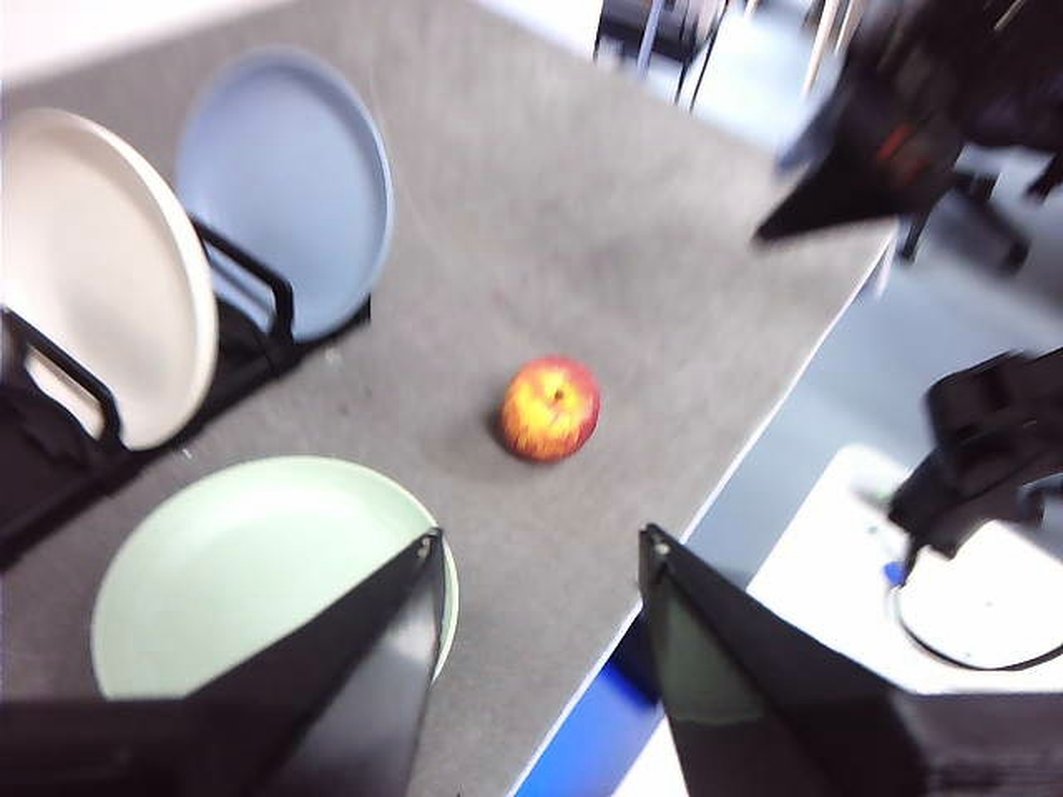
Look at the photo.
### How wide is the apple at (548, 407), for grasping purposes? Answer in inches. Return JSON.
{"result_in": 2.7}

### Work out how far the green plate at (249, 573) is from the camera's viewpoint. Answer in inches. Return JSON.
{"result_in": 18.4}

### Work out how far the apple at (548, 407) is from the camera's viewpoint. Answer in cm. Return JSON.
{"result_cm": 51.9}

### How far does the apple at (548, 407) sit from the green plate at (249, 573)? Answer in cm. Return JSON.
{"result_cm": 21.8}

